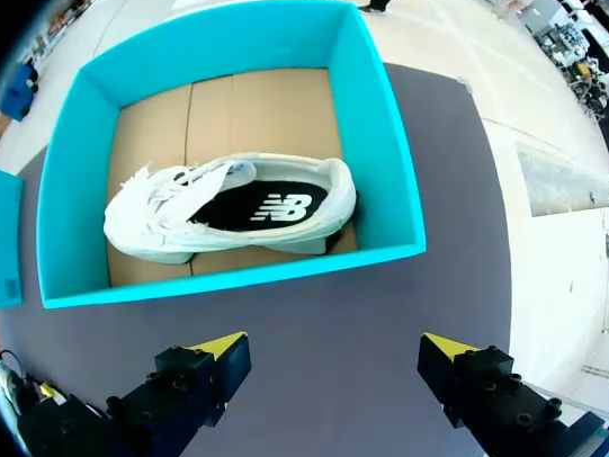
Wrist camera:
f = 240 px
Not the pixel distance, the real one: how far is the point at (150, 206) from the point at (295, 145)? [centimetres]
19.0 cm
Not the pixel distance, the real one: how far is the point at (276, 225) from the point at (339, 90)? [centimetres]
19.9 cm
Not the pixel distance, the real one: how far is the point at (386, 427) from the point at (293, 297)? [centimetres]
27.0 cm
